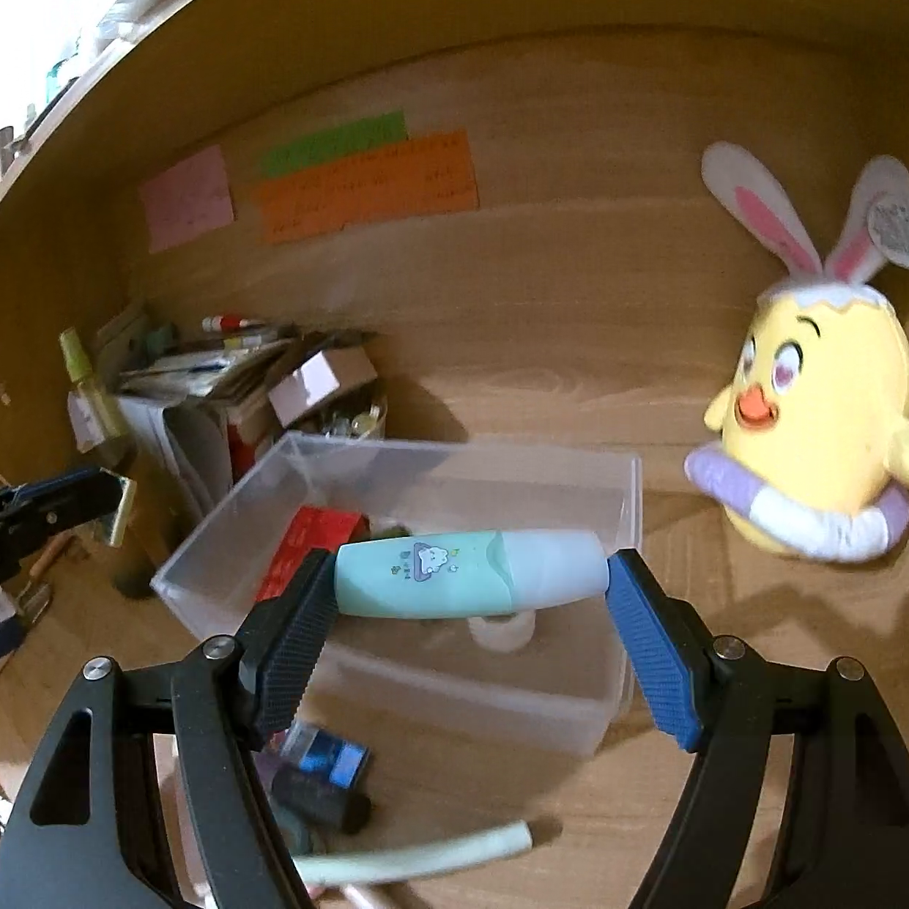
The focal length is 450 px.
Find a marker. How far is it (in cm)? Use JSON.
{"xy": [472, 574], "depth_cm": 10.9}
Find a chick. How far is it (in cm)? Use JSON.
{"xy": [822, 425], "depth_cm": 18.6}
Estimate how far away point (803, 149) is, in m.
0.208
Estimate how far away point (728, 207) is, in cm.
25.0
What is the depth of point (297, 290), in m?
0.392
